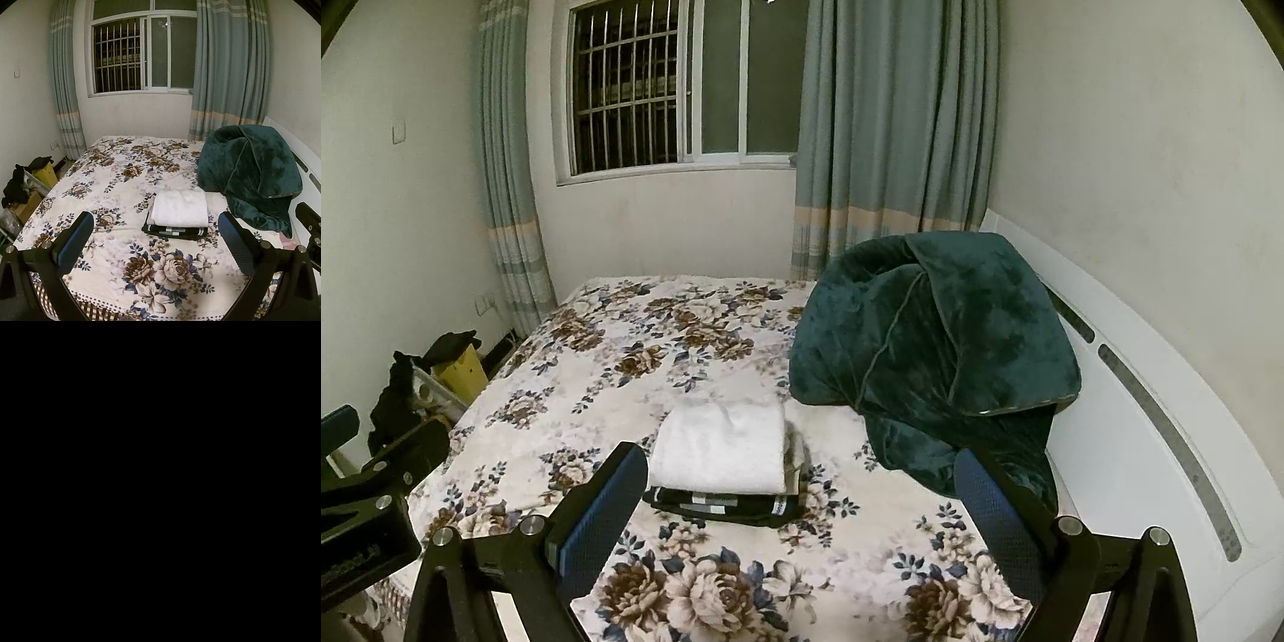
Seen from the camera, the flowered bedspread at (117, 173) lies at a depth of 4 feet.
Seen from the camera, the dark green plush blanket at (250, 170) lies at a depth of 3 feet.
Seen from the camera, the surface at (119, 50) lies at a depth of 5 feet.
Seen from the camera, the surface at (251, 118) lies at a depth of 5 feet.
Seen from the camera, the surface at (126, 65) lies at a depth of 5 feet.
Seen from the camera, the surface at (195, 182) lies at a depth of 3 feet.
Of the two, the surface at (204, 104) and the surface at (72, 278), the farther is the surface at (204, 104).
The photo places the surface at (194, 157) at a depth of 4 feet.
